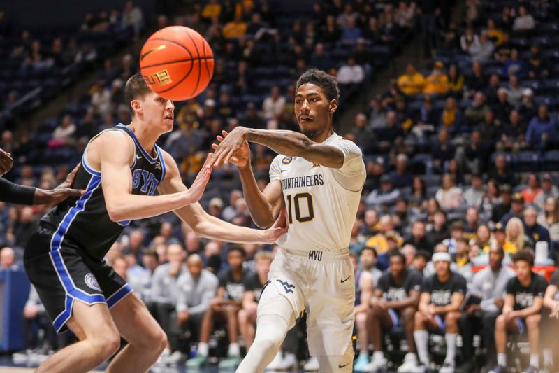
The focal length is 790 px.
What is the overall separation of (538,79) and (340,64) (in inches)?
162

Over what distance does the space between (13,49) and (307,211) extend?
17679mm

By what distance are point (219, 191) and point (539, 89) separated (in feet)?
19.3

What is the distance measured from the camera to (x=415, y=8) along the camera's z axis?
54.4 feet

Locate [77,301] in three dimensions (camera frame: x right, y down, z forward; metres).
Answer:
(-1.22, 0.69, 4.76)

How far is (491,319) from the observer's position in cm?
879

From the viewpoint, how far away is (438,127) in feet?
45.1

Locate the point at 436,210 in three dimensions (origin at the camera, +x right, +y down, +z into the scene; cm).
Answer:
(219, 33, 1100)

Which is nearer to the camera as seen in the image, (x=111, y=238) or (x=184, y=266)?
(x=111, y=238)

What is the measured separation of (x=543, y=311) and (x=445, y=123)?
18.8 ft

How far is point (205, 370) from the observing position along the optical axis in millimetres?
9719

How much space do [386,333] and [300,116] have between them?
5092 mm

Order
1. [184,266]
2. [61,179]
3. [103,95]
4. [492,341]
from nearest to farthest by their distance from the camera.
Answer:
1. [492,341]
2. [184,266]
3. [61,179]
4. [103,95]

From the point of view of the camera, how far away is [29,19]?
72.9ft

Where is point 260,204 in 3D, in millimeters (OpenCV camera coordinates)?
(-127, 120, 5234)

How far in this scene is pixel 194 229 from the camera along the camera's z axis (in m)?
5.55

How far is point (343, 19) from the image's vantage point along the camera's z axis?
1725 centimetres

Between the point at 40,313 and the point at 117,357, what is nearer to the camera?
the point at 117,357

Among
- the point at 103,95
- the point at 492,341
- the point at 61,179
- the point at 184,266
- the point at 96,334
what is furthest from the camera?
the point at 103,95

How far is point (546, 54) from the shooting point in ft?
47.0

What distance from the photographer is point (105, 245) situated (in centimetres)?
516

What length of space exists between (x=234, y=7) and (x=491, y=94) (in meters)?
7.87
